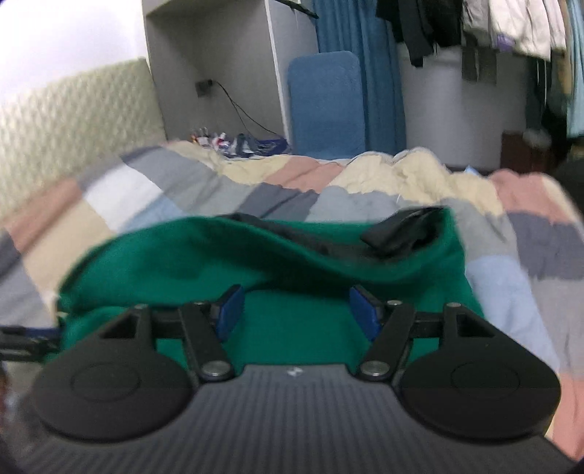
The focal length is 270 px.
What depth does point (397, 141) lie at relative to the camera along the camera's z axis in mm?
2058

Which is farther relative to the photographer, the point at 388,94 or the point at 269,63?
the point at 388,94

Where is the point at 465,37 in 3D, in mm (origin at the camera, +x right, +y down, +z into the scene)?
(1129, -1250, 1170)

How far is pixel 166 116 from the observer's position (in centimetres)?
117.7

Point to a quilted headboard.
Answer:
[73,117]

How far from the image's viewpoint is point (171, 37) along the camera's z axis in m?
1.06

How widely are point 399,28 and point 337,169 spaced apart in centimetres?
157.2

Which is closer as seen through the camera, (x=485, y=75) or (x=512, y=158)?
(x=485, y=75)

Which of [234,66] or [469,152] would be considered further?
[469,152]

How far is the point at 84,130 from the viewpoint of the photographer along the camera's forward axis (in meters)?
0.74

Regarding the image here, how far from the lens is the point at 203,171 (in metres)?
0.75

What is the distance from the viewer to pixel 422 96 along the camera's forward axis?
73.68 inches

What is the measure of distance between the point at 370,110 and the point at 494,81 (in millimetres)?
1016

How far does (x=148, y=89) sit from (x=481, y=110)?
2.36 metres

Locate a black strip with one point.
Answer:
(402, 230)

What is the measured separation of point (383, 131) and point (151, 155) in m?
1.78

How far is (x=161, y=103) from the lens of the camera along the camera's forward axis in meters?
1.12

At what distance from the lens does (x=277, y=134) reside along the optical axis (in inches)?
57.63

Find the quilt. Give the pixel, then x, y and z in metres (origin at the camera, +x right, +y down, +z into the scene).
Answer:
(402, 190), at (0.228, -0.078, 0.538)

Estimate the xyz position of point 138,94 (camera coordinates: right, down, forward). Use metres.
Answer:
(-0.688, -0.582, 0.941)
